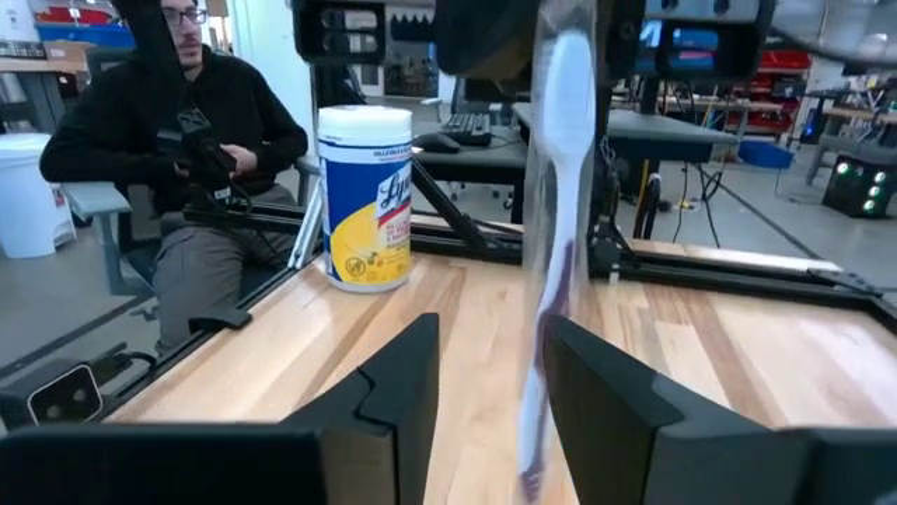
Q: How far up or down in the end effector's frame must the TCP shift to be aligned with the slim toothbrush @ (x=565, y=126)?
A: up 0.044 metres
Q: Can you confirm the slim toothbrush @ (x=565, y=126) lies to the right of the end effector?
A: yep
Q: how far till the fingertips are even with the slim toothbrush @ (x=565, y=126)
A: 0.032 metres
